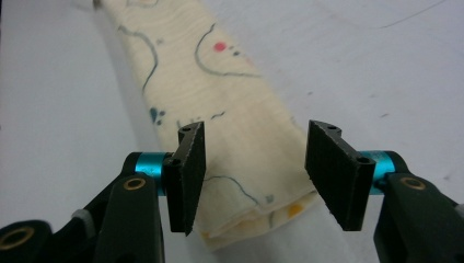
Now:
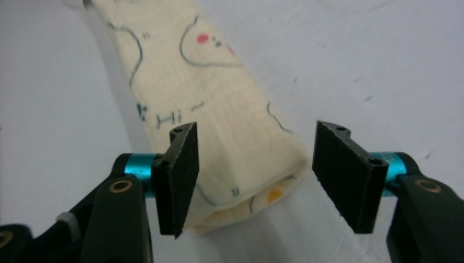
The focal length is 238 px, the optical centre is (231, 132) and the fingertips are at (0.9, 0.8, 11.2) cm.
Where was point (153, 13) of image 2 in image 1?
[166, 18]
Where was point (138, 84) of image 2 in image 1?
[153, 90]
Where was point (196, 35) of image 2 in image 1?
[213, 44]
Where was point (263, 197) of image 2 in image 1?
[283, 212]
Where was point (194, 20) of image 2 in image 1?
[210, 28]
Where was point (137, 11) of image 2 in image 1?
[150, 16]
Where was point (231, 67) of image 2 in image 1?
[251, 77]
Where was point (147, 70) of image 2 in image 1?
[162, 76]
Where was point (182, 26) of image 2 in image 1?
[197, 34]
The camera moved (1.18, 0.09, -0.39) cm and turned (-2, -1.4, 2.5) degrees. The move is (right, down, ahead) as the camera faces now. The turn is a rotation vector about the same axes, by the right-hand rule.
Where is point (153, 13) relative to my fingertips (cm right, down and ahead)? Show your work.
In image 1: (166, 18)
Lens distortion: small
Corrected for the turn = (166, 18) rotated by (2, 1.4, -2.5) degrees = (166, 11)
Parallax in x = 166 - 153 = 13 px
Pixels from centre = 166 - 231 = -65 px
Depth = (focal length * move right - pixels from centre * move ahead) / parallax = (238 * 1.18 - (-65) * (-0.39)) / 13 = (280.84 - 25.35) / 13 = 255.49 / 13 = 19.7 cm
Right of the camera = (x - centre x) * depth / focal length = (153 - 231) * 19.7 / 238 = -6.5 cm
Down from the camera = (y - centre y) * depth / focal length = (13 - 132) * 19.7 / 238 = -9.8 cm
From the fingertips = (right, down, depth) - fingertips = (-6.5, -9.8, 19.7) - (0.9, 0.8, 11.2) = (-7.4, -10.6, 8.5) cm
Between the fingers? no
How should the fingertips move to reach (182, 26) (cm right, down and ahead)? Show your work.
In image 1: (197, 34)
Lens distortion: small
Corrected for the turn = (197, 34) rotated by (2, 1.4, -2.5) degrees = (198, 26)
Parallax in x = 198 - 182 = 16 px
Pixels from centre = 198 - 231 = -33 px
Depth = (focal length * move right - pixels from centre * move ahead) / parallax = (238 * 1.18 - (-33) * (-0.39)) / 16 = (280.84 - 12.87) / 16 = 267.97 / 16 = 16.7 cm
Right of the camera = (x - centre x) * depth / focal length = (182 - 231) * 16.7 / 238 = -3.4 cm
Down from the camera = (y - centre y) * depth / focal length = (26 - 132) * 16.7 / 238 = -7.4 cm
From the fingertips = (right, down, depth) - fingertips = (-3.4, -7.4, 16.7) - (0.9, 0.8, 11.2) = (-4.3, -8.2, 5.5) cm
Between the fingers? no
